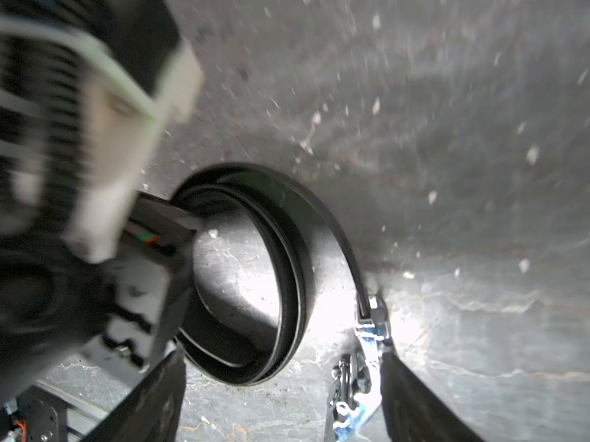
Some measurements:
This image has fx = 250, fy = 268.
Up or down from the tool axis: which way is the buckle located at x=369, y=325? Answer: down
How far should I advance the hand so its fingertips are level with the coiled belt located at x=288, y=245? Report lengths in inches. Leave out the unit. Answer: 3.1
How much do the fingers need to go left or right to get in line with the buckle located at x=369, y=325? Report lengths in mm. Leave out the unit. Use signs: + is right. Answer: 50
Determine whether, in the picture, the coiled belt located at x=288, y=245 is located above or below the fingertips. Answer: above
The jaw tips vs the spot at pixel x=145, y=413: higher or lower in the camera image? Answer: higher
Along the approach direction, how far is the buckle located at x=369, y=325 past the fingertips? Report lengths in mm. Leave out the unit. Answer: 51
